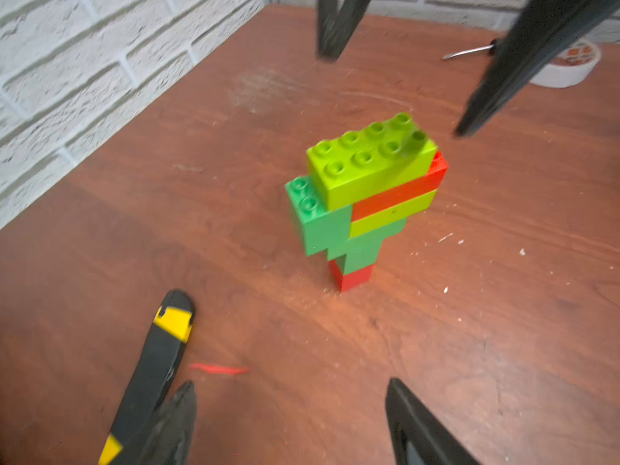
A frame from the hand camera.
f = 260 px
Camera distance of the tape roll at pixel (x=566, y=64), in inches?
16.0 inches.

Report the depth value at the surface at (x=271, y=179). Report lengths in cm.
35.0 centimetres.

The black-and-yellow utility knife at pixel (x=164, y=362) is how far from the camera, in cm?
22.7 centimetres.

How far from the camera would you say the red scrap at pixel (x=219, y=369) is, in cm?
23.7 centimetres.

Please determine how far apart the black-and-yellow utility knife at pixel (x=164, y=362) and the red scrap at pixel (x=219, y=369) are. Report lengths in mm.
49 millimetres.

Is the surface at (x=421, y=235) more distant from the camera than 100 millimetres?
Yes.

